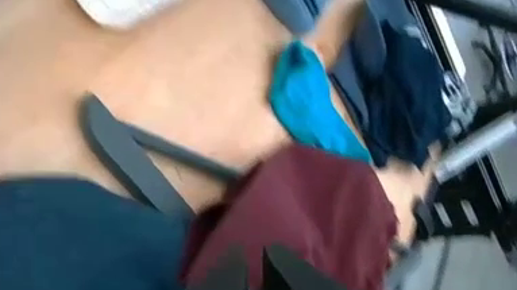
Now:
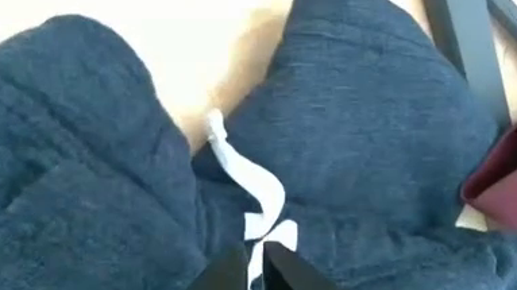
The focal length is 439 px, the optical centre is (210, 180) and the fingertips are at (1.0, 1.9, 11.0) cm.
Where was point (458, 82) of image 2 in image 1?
[134, 210]
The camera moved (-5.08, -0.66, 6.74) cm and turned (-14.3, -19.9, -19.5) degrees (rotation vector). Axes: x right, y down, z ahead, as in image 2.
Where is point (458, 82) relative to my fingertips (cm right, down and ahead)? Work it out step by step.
Same point in image 1: (134, 210)
Lens distortion: small
With the camera's turn undone = (134, 210) rotated by (14.3, 19.9, 19.5) degrees = (299, 99)
Parallax in x = 299 − 458 = -159 px
Pixels from centre = 299 − 210 = 89 px
Depth = (focal length × move right − pixels from centre × move ahead) / parallax = (439 × (-5.08) − 89 × 6.74) / (-159) = (-2230.12 − 599.86) / (-159) = -2829.98 / (-159) = 17.8 cm
Right of the camera = (x − centre x) × depth / focal length = (458 − 210) × 17.8 / 439 = 10.1 cm
Down from the camera = (y − centre y) × depth / focal length = (82 − 180) × 17.8 / 439 = -4.0 cm
From the fingertips = (right, down, depth) − fingertips = (10.1, -4.0, 17.8) − (1.0, 1.9, 11.0) = (9.1, -5.9, 6.8) cm
Between the fingers? no
